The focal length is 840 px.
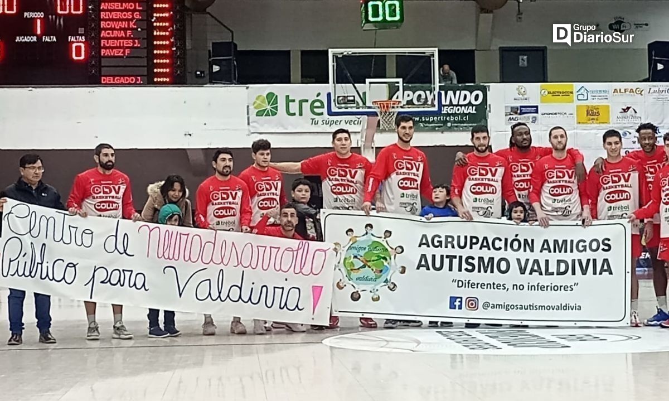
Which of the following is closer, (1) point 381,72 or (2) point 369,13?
(2) point 369,13

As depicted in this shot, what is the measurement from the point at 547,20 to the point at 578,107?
23.3ft

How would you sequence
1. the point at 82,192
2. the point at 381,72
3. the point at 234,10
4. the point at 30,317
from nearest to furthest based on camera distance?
the point at 82,192 < the point at 30,317 < the point at 381,72 < the point at 234,10

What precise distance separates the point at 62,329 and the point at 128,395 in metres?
3.78

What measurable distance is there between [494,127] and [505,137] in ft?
0.94

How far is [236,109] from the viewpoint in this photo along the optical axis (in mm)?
16031

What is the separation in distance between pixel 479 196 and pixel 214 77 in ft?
35.8

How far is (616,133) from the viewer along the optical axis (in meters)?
7.62

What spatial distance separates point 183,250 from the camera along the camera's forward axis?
24.0ft

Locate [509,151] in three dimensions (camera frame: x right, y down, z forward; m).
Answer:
(1.67, -0.47, 8.00)

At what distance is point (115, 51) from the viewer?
47.1 feet

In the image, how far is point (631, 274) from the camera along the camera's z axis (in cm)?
760

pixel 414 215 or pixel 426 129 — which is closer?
pixel 414 215

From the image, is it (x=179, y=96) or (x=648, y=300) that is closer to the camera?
(x=648, y=300)

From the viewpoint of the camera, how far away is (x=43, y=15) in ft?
45.3

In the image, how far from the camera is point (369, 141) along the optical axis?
41.9ft

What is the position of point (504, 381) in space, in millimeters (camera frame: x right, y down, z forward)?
(1001, 1061, 4938)

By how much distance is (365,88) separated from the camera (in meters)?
13.7

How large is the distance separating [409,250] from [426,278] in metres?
0.29

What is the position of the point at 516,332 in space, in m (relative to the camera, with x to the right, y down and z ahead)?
(1.58, 1.14, 7.30)

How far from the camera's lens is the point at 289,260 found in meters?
7.36

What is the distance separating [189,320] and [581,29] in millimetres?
17434

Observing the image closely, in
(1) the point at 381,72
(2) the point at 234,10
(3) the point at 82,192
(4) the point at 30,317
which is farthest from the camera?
(2) the point at 234,10
